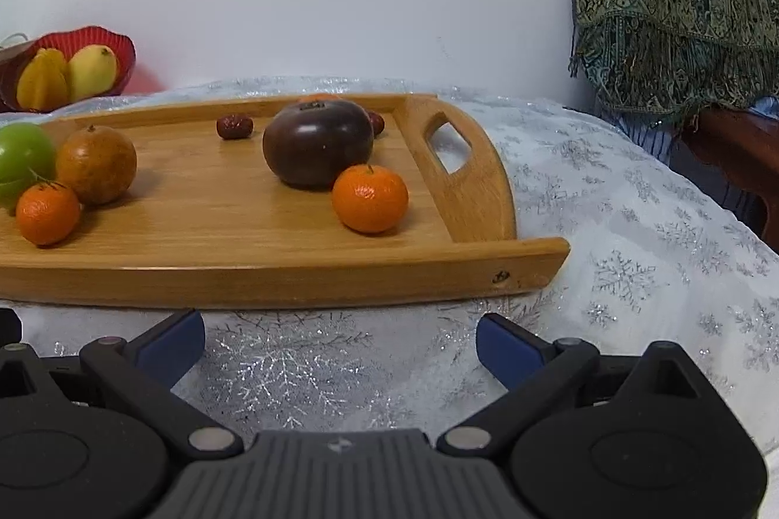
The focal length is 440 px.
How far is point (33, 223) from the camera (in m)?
0.194
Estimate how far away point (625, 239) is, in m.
0.226
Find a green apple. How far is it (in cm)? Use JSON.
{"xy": [17, 155], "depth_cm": 21.9}
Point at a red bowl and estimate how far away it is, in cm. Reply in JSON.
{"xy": [70, 43], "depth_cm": 60.2}
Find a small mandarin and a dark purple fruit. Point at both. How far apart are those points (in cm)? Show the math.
Small mandarin: at (368, 197), depth ≈ 20.7 cm
Dark purple fruit: at (312, 141), depth ≈ 24.1 cm
Gap across the image ≈ 4.3 cm
Depth gap = 24.1 − 20.7 = 3.4 cm
Distance = √(gap across the image² + depth gap²) = √(4.3² + 3.4²) = 5.5 cm
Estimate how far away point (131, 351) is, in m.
0.089
